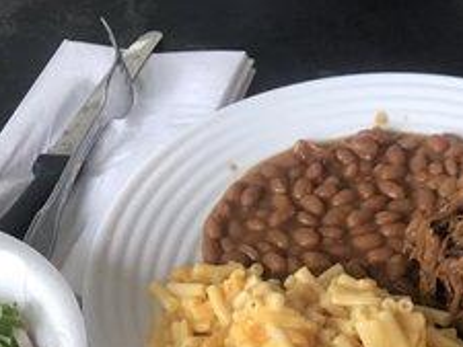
Input: So how far is the white napkin at <118, 144> from the fork at <73, 167> in inches? Digits only.
Output: 1.5
